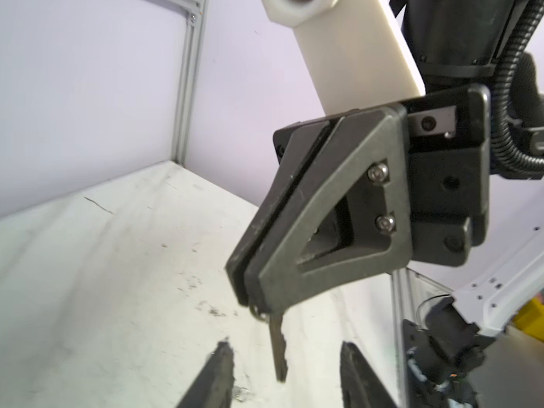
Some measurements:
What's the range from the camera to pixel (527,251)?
From the lens, pixel (527,251) is about 33.4 centimetres away.
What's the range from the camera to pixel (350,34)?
From the lens, pixel (350,34) is about 10.9 centimetres away.
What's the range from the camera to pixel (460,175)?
From the lens, pixel (460,175) is about 10.2 centimetres away.
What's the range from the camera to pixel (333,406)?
From the lens, pixel (333,406) is about 36.3 centimetres away.
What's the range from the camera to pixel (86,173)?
From the lens, pixel (86,173) is about 60.0 centimetres away.
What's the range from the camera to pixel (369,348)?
From the lens, pixel (369,348) is about 46.4 centimetres away.
